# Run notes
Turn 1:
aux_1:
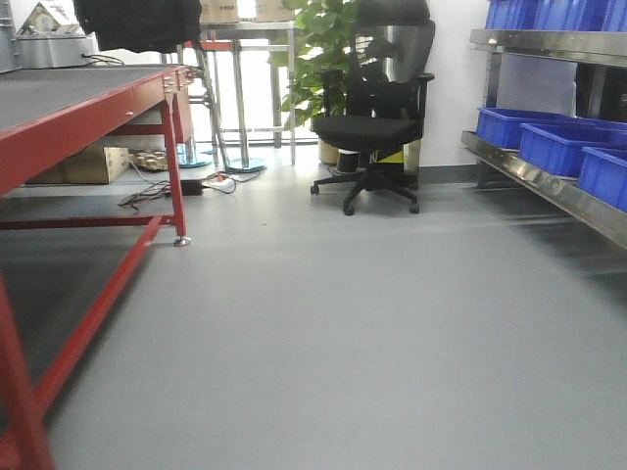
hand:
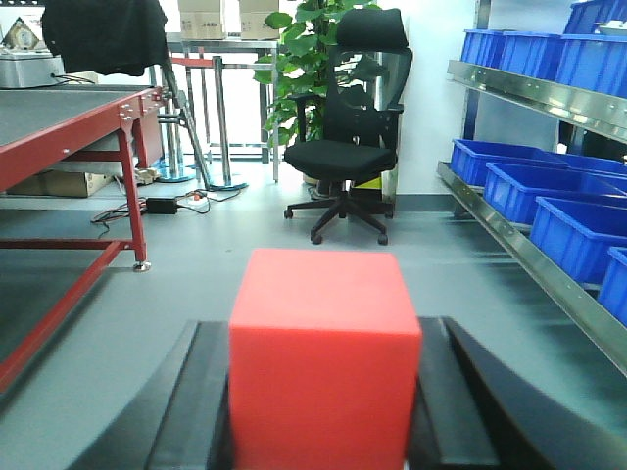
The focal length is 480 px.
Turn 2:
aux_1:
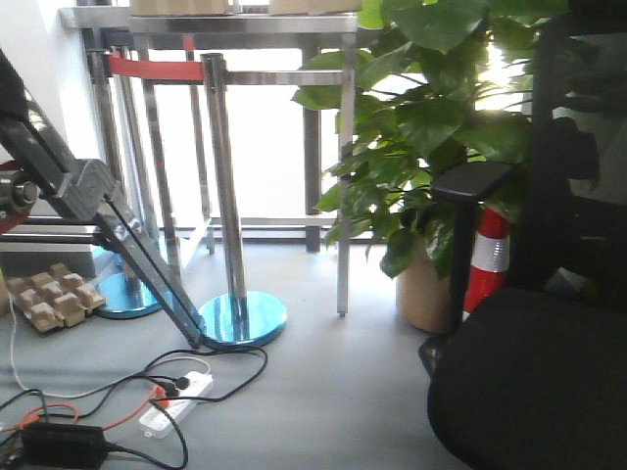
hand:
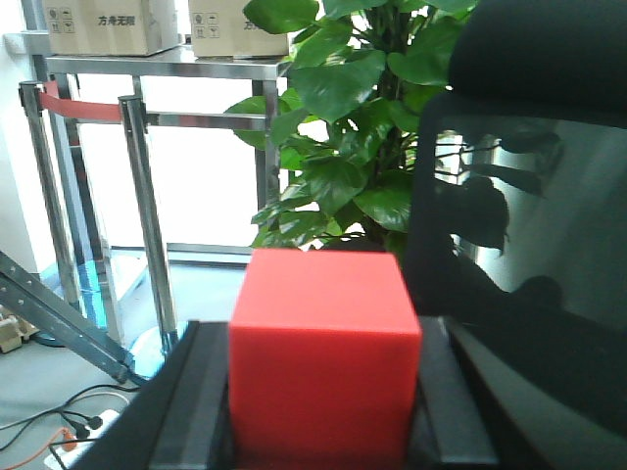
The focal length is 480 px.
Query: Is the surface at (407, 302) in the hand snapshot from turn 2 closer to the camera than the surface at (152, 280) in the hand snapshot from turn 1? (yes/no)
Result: yes
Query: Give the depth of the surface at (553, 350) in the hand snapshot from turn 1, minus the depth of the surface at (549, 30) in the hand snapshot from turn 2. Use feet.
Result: 3.4 ft
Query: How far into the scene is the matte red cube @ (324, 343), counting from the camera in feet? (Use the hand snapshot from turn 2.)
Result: about 0.3 ft
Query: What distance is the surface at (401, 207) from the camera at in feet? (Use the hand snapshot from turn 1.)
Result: about 9.6 ft
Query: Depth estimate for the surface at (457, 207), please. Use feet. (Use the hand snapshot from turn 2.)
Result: about 2.7 ft
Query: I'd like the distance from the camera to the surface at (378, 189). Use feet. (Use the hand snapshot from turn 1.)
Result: about 9.8 ft
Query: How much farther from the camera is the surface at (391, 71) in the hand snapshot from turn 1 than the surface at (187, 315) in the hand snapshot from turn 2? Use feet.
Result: 2.6 ft
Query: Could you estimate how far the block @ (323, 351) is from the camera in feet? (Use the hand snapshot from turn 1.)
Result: about 0.3 ft
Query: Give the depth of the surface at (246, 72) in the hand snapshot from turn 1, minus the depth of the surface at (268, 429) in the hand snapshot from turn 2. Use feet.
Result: 12.0 ft
